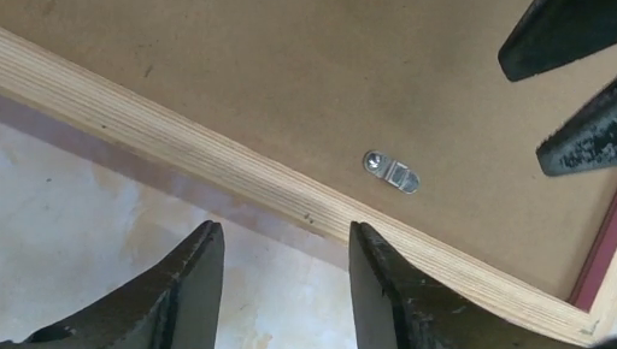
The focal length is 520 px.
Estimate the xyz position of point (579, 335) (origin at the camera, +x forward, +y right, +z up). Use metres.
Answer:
(0.210, 0.107, -0.064)

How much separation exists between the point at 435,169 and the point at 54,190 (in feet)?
0.420

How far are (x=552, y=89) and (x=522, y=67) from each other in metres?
0.063

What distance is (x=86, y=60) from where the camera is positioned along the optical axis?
0.481ft

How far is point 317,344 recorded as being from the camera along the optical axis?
0.621 feet

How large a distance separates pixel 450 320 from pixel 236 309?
10.8 centimetres

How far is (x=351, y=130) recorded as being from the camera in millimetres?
177

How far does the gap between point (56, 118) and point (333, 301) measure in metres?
0.111

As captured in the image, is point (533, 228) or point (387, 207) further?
point (533, 228)

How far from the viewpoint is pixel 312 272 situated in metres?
0.185

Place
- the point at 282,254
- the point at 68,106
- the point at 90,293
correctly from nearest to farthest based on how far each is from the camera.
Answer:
the point at 68,106, the point at 90,293, the point at 282,254

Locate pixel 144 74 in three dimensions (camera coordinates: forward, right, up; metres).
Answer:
(0.152, -0.049, 0.030)

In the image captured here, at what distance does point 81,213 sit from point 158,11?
6.5 centimetres

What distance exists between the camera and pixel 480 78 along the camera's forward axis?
7.62 inches

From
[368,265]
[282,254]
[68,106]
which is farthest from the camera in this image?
[282,254]

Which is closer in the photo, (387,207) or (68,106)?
(68,106)

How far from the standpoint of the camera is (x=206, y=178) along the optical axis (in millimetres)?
153

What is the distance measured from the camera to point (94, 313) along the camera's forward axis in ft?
0.274

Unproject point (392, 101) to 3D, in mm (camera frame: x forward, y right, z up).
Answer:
(182, 29, 25)

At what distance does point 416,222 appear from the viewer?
19.5cm

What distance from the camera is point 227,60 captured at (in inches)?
6.25

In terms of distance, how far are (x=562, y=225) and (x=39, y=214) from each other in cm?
19.4
